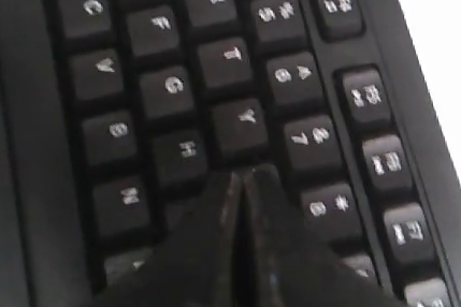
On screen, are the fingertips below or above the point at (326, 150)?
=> below
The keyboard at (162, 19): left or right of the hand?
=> left
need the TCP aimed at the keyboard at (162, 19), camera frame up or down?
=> up
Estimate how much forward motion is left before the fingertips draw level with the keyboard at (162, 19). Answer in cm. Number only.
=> 5.9
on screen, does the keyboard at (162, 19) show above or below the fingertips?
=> above
